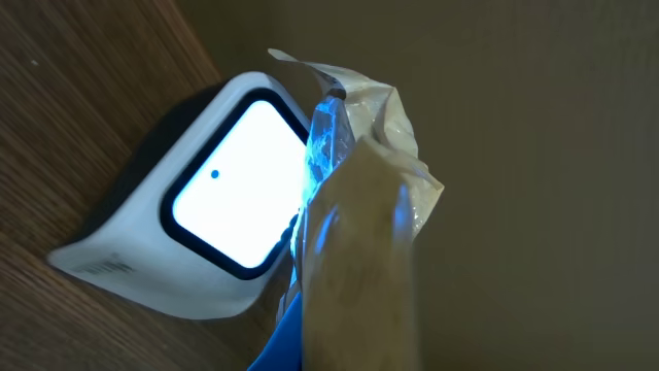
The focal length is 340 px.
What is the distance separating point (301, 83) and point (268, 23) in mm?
49

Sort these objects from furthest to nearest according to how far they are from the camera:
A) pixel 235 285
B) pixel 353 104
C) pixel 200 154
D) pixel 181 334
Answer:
pixel 181 334
pixel 235 285
pixel 200 154
pixel 353 104

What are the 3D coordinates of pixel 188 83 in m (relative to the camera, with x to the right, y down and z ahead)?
(-0.096, -0.070, 0.233)

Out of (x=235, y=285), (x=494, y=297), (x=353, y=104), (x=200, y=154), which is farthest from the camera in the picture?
(x=494, y=297)

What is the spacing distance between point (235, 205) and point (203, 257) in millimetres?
28

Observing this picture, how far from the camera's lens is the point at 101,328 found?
17.5 cm

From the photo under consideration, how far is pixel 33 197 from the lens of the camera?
15.6 centimetres

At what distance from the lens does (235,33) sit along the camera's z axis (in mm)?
249

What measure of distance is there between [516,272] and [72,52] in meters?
0.377

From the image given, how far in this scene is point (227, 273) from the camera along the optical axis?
166mm

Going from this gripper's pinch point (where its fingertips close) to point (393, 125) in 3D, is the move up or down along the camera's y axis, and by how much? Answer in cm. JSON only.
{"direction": "up", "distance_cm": 5.2}

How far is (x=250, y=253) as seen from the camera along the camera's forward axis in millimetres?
176

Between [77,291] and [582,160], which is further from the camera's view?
[582,160]

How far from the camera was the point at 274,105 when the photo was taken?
172 millimetres

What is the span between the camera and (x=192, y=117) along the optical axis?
15.5 centimetres

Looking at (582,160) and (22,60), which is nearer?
(22,60)

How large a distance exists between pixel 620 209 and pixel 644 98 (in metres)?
0.089

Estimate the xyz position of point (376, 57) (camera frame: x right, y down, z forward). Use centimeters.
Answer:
(3.4, -8.6, 22.6)

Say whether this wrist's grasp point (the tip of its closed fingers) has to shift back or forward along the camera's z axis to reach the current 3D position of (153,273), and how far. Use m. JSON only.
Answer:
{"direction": "forward", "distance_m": 0.048}

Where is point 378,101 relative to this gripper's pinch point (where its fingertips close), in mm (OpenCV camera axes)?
(16, -61, 9)

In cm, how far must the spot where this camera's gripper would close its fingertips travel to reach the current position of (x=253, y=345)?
20.2

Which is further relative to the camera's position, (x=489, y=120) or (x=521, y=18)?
(x=489, y=120)

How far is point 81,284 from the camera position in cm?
16.9

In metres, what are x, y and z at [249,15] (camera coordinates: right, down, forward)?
(-0.055, -0.120, 0.237)

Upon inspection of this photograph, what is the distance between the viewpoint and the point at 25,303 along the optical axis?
0.150 meters

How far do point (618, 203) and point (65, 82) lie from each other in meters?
0.353

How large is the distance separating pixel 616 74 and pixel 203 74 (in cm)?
25.9
